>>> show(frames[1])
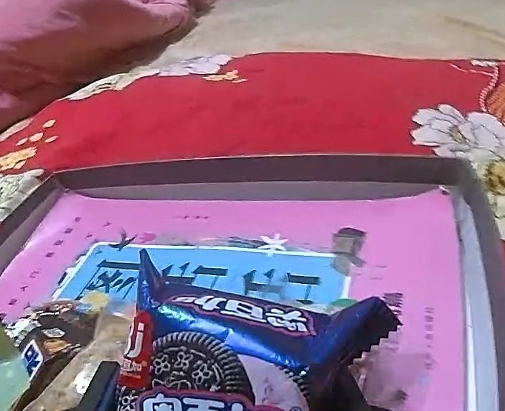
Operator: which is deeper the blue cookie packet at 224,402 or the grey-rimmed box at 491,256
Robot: The grey-rimmed box
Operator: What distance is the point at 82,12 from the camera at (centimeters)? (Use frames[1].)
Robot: 72.3 cm
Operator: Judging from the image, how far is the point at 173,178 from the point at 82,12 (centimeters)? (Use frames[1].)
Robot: 59.8 cm
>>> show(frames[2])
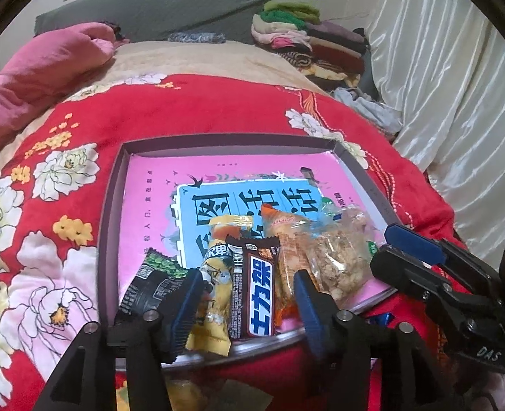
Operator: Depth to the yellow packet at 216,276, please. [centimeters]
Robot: 14.2 cm
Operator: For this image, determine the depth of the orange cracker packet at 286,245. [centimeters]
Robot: 16.5 cm
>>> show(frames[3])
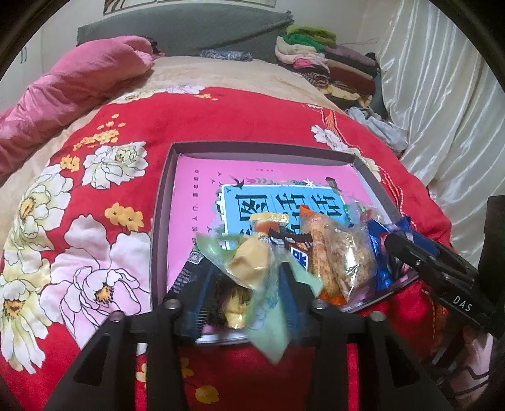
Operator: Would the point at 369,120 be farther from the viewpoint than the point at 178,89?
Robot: Yep
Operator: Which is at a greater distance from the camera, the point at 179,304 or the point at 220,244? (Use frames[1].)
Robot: The point at 220,244
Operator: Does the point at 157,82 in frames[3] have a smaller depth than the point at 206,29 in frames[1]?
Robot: Yep
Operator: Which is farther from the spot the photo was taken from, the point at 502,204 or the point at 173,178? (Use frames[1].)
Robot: The point at 173,178
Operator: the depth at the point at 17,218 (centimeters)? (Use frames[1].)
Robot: 29.3 cm
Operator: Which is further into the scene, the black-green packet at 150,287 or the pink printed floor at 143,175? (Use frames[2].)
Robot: The pink printed floor
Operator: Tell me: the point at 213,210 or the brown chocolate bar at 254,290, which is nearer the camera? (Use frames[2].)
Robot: The brown chocolate bar at 254,290
